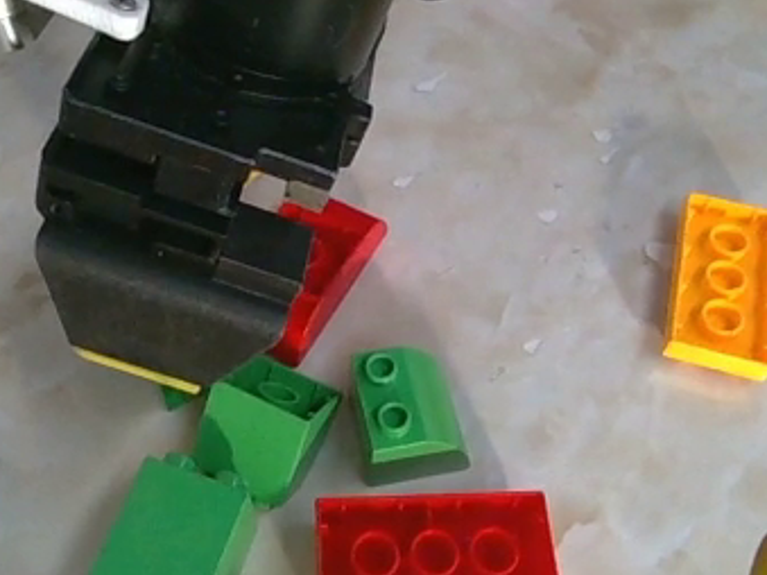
Q: Seen by the camera, which item is not farther right, the green brick seen at (x=177, y=546) or the small orange plastic brick seen at (x=725, y=284)?
A: the green brick
Q: If this shot were displayed mirrored, like a selfie preview, is the small orange plastic brick seen at (x=725, y=284) on the left or right of the red lego seen at (x=458, y=558)?
A: left
Q: With a barrier placed midway between the green brick seen at (x=177, y=546) and the red lego seen at (x=458, y=558), which side of it in the image, right or left, would the arm reach to grab the red lego seen at (x=458, y=558)?
A: right
